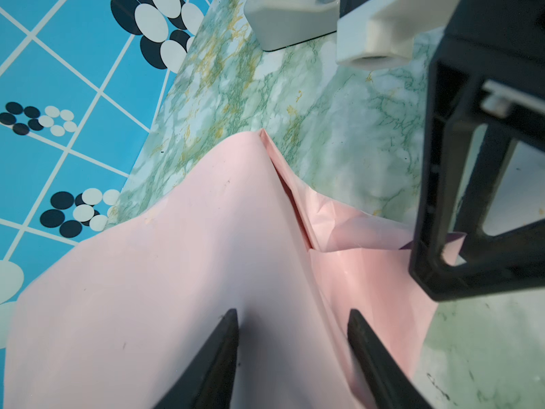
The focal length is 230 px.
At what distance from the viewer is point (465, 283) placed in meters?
0.08

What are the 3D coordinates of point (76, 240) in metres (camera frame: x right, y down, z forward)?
(-0.297, 0.050, 0.377)

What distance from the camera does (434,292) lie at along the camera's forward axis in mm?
90

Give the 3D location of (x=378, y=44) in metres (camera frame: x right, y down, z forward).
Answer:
(0.038, -0.053, 0.076)

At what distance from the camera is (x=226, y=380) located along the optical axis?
0.08 metres

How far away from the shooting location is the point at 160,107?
43.9 cm

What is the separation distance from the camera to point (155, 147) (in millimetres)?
366

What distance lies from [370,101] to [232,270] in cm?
16.7

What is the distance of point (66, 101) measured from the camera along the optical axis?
343 mm

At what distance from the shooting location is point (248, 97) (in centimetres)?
27.9

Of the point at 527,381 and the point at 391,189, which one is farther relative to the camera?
the point at 391,189

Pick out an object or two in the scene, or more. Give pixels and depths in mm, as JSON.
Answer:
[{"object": "paper", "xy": [162, 283], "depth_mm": 127}]

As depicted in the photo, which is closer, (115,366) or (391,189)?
(115,366)

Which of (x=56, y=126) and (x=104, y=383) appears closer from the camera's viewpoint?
(x=104, y=383)

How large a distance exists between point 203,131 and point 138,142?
0.18 metres

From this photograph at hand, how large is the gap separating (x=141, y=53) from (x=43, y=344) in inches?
16.92

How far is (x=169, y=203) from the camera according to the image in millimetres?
152

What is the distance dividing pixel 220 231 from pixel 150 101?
408 mm
